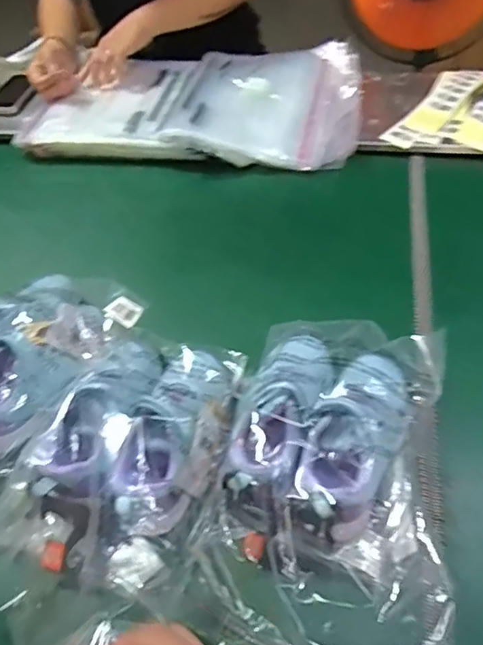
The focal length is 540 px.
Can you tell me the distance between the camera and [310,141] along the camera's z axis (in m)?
0.849

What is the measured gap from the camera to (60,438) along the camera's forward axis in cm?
49.6

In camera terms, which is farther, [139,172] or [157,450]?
[139,172]

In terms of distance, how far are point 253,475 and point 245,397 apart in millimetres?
84

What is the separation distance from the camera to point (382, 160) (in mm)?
812

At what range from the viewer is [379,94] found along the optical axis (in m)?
0.921

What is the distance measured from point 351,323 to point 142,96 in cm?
62.8

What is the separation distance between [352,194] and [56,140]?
0.496m

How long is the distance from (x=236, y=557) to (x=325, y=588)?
8.3cm

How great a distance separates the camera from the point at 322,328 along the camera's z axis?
574 millimetres

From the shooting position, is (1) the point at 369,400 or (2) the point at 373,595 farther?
(1) the point at 369,400

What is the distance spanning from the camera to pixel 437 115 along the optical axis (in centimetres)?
85.7

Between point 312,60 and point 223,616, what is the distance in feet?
2.801

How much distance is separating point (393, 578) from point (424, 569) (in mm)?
24

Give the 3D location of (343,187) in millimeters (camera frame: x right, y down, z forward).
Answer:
(153, -202, 816)

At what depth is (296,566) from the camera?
41.9cm

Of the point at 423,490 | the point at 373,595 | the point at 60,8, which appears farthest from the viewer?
the point at 60,8

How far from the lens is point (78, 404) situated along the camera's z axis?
509mm

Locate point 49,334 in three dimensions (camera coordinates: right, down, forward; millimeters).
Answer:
(-202, 12, 577)

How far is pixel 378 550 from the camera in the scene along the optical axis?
42.1cm

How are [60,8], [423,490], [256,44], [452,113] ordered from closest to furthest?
[423,490] → [452,113] → [60,8] → [256,44]

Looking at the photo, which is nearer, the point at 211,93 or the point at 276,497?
the point at 276,497

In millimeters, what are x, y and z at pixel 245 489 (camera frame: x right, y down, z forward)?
(4, 140, 458)
